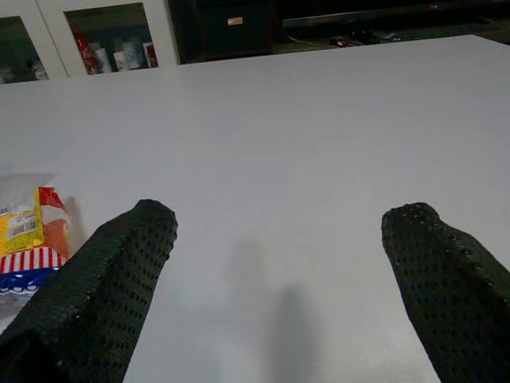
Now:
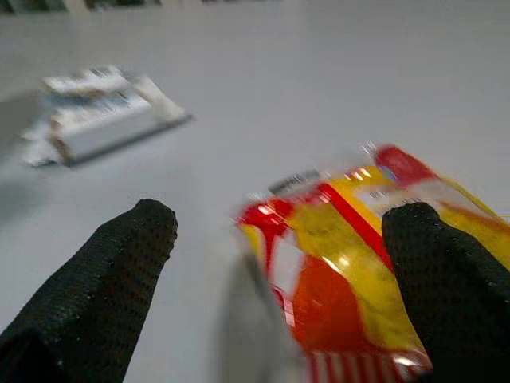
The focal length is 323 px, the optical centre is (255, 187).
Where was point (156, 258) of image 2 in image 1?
on the gripper
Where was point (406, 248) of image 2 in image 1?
on the gripper
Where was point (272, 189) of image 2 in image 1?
out of view
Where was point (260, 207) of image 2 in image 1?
out of view
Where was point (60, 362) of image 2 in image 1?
on the gripper
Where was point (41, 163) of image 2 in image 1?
out of view
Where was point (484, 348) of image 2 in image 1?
on the gripper
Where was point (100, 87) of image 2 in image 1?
out of view
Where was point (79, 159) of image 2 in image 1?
out of view
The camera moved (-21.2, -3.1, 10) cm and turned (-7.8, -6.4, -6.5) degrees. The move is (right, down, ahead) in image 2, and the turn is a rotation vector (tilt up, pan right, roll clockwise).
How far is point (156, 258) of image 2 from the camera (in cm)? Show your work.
Same point in image 1: it moves with the camera, so can't triangulate
Estimated depth: about 8.6 cm
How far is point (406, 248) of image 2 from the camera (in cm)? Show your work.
Same point in image 1: it moves with the camera, so can't triangulate
Estimated depth: about 8.8 cm
